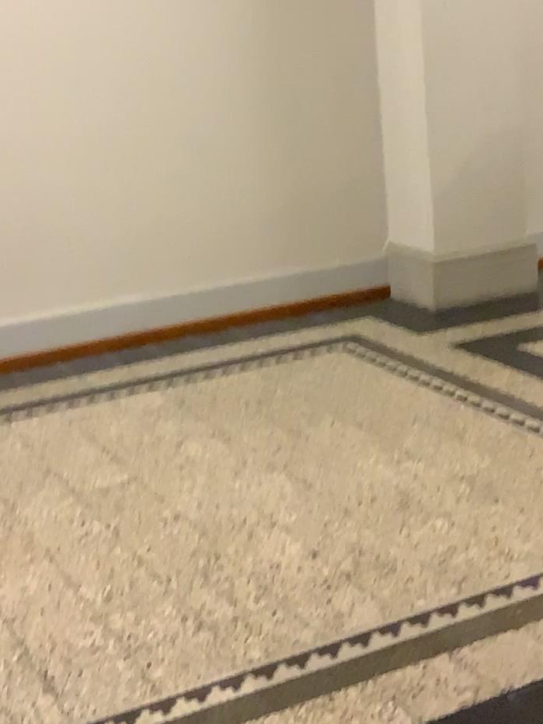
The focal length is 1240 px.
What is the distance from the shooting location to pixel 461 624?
9.64 ft

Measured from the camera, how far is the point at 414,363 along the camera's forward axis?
16.1 ft

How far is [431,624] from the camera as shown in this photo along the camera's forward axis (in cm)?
295

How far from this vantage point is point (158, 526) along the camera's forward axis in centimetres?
359

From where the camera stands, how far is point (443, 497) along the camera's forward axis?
12.0ft

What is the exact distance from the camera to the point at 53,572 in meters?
3.34

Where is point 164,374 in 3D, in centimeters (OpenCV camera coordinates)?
(-43, 5, 501)

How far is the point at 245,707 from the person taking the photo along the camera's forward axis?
2667 millimetres

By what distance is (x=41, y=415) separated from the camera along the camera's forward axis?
4.62 m

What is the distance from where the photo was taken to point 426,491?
3.70 m
